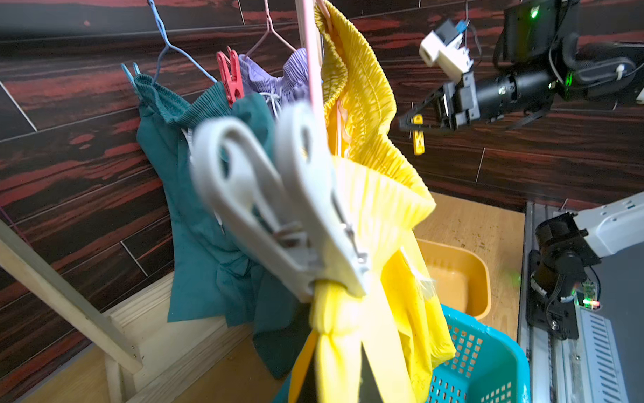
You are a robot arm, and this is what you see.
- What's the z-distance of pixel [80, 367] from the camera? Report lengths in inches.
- About 18.7 inches.
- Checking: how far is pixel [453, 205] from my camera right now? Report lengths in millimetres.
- About 705 millimetres.
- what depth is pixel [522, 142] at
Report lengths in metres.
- About 0.602 metres.
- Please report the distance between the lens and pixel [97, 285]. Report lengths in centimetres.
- About 51.1 centimetres.
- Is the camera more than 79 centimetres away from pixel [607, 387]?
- No.
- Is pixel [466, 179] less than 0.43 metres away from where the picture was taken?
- No.
